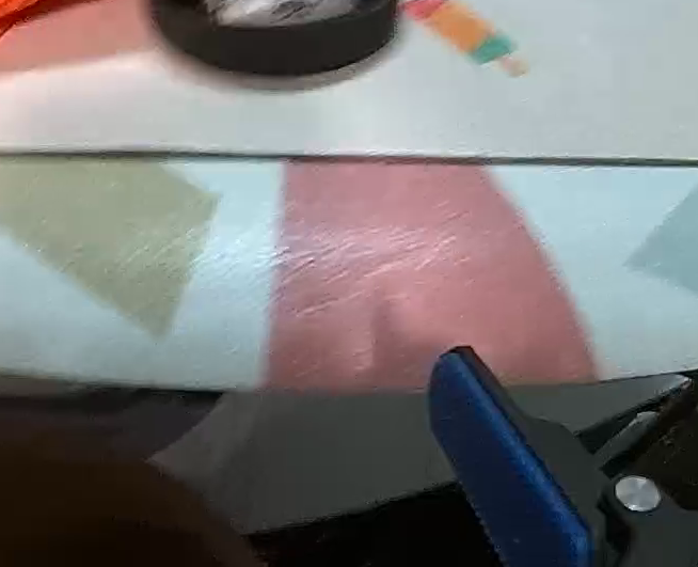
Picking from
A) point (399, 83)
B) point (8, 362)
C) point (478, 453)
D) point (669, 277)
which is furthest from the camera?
point (399, 83)

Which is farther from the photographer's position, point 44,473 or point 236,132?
point 44,473

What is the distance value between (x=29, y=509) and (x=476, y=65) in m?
0.32

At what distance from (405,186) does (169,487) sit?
18.2cm

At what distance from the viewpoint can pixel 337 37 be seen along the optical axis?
0.634 feet

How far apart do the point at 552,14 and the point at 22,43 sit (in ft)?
0.67

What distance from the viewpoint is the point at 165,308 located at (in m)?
0.16

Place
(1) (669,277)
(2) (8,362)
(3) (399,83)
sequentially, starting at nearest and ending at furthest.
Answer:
1. (2) (8,362)
2. (1) (669,277)
3. (3) (399,83)

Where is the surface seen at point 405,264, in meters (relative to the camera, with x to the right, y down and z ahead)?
(0.014, -0.005, 0.169)

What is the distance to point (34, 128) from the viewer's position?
0.18 meters

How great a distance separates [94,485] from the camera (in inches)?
11.72

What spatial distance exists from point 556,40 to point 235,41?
12.2 centimetres

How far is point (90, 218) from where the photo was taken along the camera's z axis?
0.17 metres

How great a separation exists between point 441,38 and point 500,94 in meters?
0.03

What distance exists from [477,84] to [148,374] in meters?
0.14

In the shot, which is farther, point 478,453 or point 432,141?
point 432,141

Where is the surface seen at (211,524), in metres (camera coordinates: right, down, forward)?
(-0.055, 0.109, 0.275)

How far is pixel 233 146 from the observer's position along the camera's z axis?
180 millimetres

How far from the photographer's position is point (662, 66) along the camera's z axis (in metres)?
0.23

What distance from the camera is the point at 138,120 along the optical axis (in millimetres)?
184

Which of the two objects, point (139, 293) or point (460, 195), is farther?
point (460, 195)

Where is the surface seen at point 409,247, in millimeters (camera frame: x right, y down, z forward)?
(16, -9, 171)

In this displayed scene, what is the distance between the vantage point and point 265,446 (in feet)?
2.16
